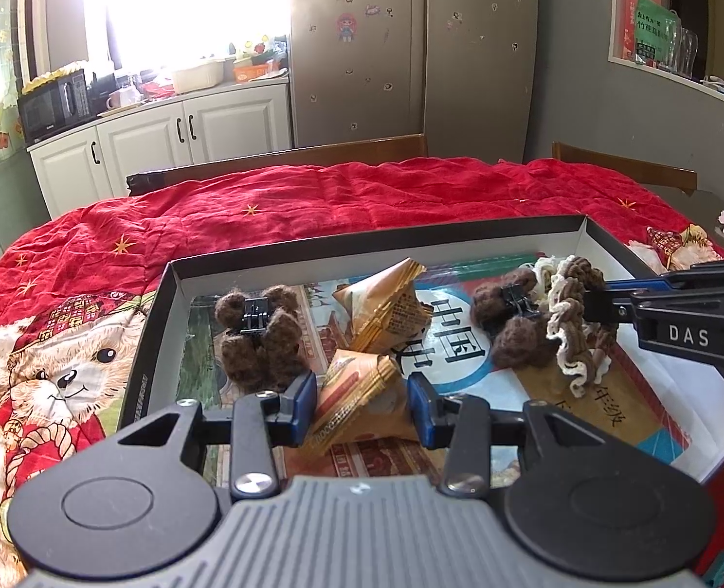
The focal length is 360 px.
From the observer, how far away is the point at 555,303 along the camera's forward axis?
0.543 feet

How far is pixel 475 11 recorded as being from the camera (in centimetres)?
93.2

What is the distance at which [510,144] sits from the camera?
1.277m

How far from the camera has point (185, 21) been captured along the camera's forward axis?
1.317 meters

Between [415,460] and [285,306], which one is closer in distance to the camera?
[415,460]

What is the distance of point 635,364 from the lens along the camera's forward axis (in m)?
0.177

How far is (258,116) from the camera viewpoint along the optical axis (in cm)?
136.2

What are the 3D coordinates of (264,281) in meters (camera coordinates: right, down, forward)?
(-0.062, -0.008, 0.226)

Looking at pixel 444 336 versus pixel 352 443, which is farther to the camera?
pixel 444 336

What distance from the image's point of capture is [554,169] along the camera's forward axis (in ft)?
1.453

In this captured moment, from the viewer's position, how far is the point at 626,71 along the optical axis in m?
0.751

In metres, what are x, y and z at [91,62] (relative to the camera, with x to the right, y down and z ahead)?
(-1.392, -1.184, 1.168)

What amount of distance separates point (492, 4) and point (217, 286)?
1.358 meters

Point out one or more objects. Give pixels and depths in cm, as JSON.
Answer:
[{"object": "triangular orange snack packet", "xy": [360, 401], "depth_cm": 12.3}, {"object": "red-clothed tabletop", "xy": [317, 211], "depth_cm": 31.9}, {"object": "box", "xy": [414, 236], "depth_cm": 23.6}]

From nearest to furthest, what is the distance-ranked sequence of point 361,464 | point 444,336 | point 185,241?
1. point 361,464
2. point 444,336
3. point 185,241

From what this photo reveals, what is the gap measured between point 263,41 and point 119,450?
176.5 centimetres

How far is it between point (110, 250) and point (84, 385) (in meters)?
0.168

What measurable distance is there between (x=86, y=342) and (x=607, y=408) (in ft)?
1.088
